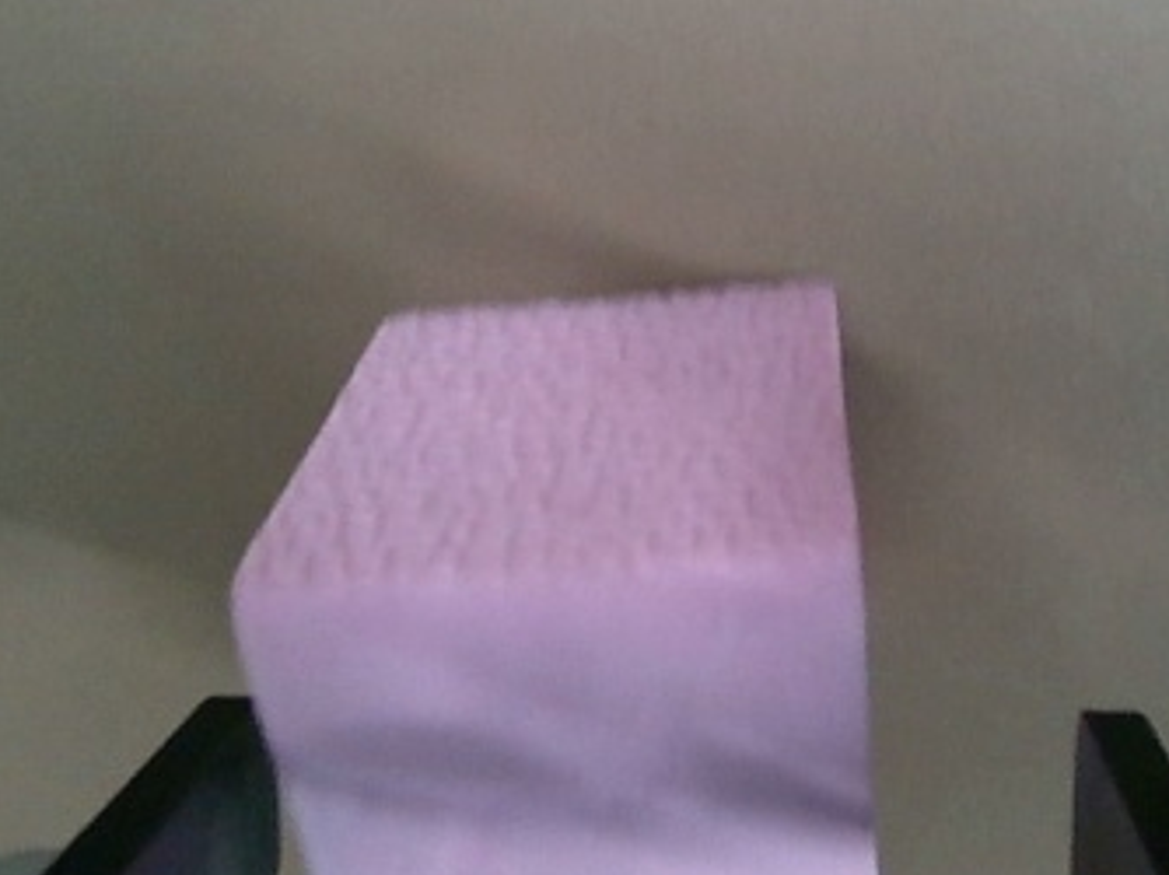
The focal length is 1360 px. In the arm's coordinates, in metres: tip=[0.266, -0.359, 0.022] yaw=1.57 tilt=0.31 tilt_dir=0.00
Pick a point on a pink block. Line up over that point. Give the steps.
Pink block: at (579, 635)
Where the gripper would land: (678, 776)
Gap right in the picture ≈ -0.006 m
Gap up in the picture ≈ 0.040 m
Picture right, in the arm's axes = (cos(yaw), sin(yaw)) = (cos(1.57), sin(1.57)) = (0.001, 1.000)
Picture up, in the arm's axes = (-sin(yaw), cos(yaw)) = (-1.000, 0.001)
Move = gap right × picture right + gap up × picture up = -0.006 × (0.001, 1.000) + 0.040 × (-1.000, 0.001) = (-0.040, -0.006) m
Goal = tip + move = (0.266, -0.359) + (-0.040, -0.006) = (0.226, -0.365) m
Length of the move = √((-0.040)² + (-0.006)²) = 0.040 m
Lined up to begin with (within 0.02 m)? 0.040 ≥ 0.02, so no
